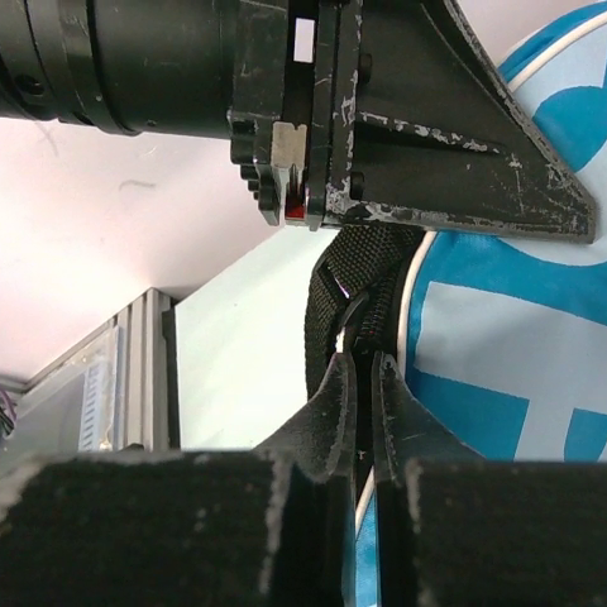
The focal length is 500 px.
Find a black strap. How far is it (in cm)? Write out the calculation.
Pixel: (353, 281)
Opposite edges: (309, 290), (384, 320)
Apparent size = √((384 − 309)² + (320 − 290)²) = 81 px
Actual size ≈ 2.4 cm
Depth = focal length × actual size / apparent size = 500 × 2.4 / 81 = 14.8 cm
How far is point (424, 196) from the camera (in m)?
0.129
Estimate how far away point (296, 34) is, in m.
0.110
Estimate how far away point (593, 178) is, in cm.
14.3
